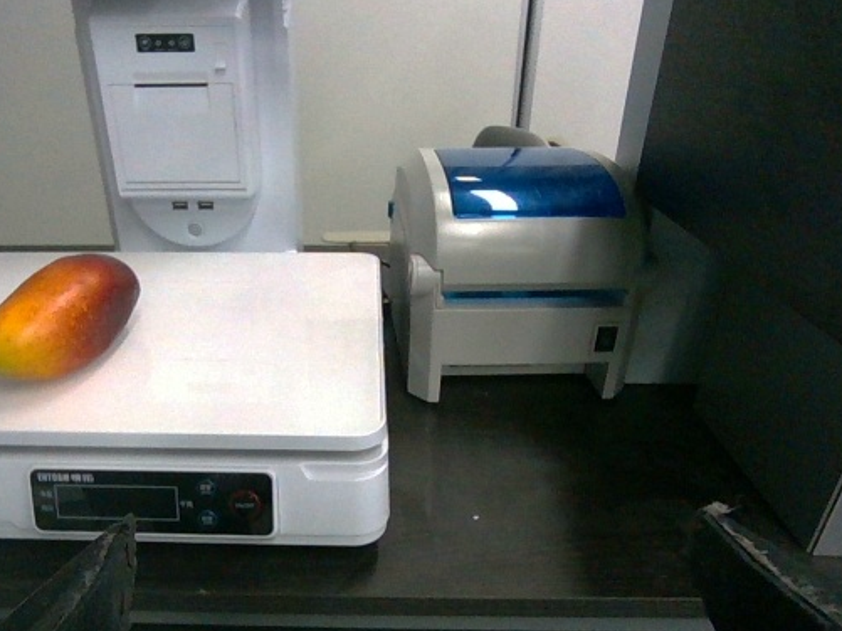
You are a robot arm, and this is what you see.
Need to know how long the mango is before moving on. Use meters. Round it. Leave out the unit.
0.10
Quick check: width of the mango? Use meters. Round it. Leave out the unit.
0.06
